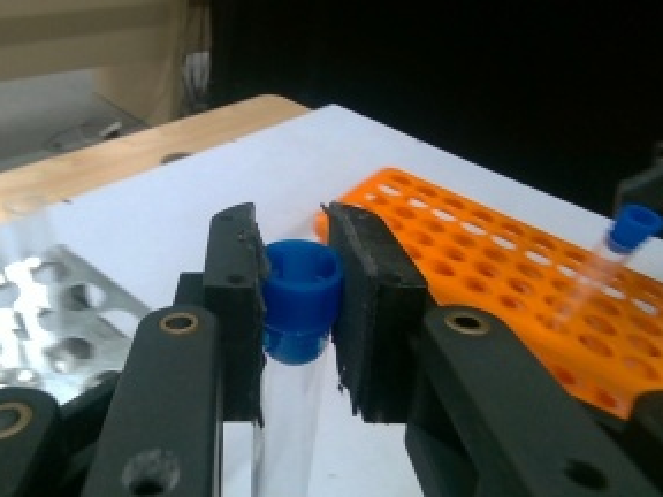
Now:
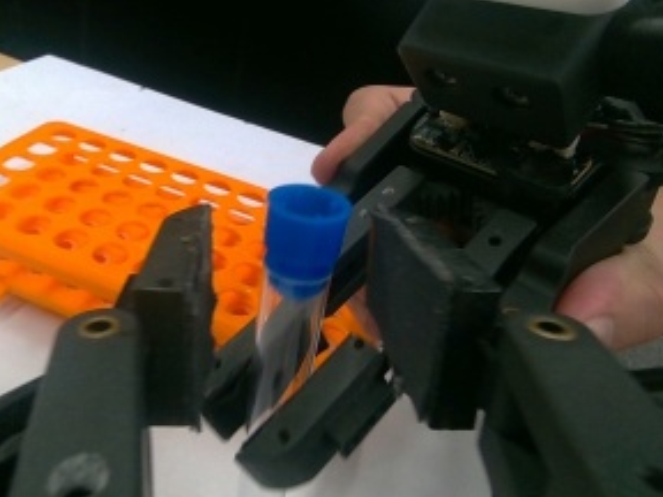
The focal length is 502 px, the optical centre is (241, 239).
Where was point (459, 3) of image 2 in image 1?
out of view
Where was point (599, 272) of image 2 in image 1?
out of view
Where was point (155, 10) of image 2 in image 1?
[383, 63]
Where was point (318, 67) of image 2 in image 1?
[551, 131]
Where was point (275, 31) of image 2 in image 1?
[508, 91]
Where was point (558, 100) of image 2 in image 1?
out of view
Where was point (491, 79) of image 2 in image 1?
out of view
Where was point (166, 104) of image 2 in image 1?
[444, 159]
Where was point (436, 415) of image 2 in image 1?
on the gripper
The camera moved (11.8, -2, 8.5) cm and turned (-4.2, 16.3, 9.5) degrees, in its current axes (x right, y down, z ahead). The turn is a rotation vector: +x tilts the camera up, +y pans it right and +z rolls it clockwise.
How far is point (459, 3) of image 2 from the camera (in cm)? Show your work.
In image 1: out of view, so can't triangulate
Depth ≈ 12.9 cm
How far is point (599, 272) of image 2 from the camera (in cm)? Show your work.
In image 1: out of view, so can't triangulate
Depth ≈ 11.9 cm
